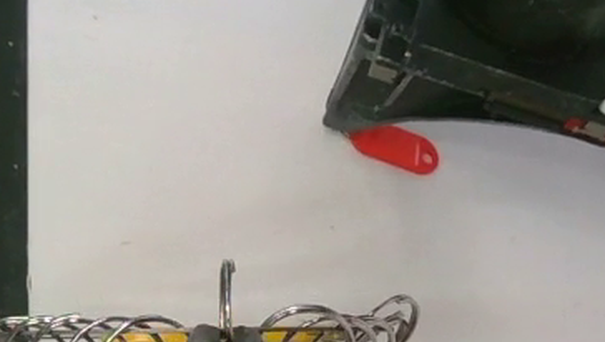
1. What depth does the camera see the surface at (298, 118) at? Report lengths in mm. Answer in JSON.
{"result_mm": 356}
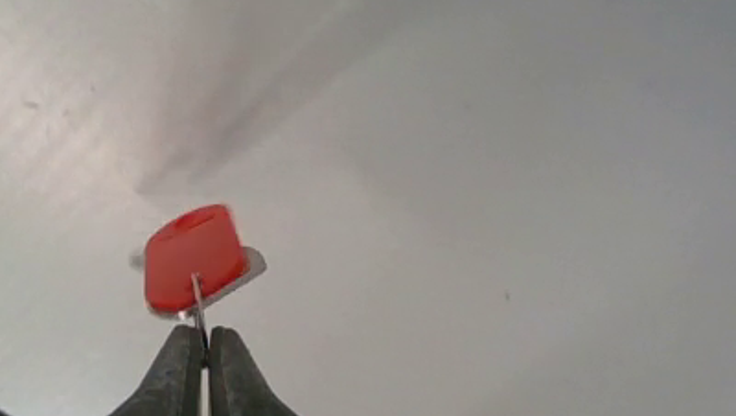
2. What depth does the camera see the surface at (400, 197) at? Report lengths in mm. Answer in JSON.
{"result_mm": 221}
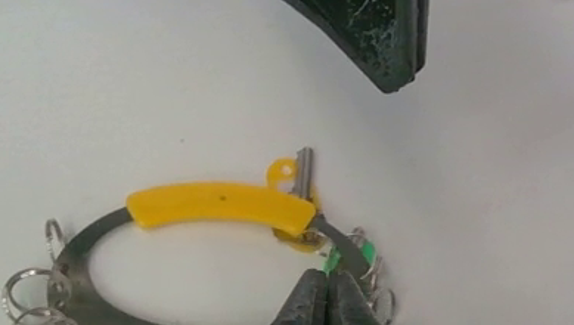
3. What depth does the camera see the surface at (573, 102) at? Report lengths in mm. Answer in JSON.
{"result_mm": 377}
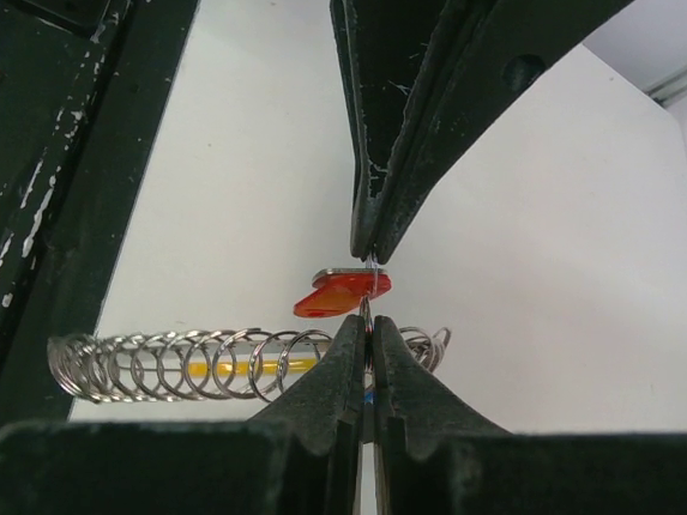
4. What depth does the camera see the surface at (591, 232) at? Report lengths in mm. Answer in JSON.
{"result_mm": 544}
